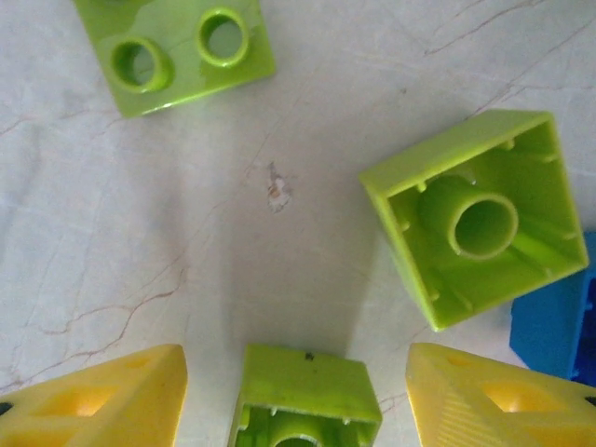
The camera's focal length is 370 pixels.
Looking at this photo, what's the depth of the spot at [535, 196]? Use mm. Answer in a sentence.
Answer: From the lens, the spot at [535, 196] is about 70 mm away.
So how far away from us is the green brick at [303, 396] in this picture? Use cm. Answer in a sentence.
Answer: The green brick at [303, 396] has a depth from the camera of 8.1 cm.
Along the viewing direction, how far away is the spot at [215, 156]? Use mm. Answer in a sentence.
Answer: The z-distance from the camera to the spot at [215, 156] is 82 mm.
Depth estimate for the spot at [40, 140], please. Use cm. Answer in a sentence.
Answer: From the lens, the spot at [40, 140] is about 8.0 cm away.
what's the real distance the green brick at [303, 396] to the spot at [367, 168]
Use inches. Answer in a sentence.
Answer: The green brick at [303, 396] and the spot at [367, 168] are 2.1 in apart.
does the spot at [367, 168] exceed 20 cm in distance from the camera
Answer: no
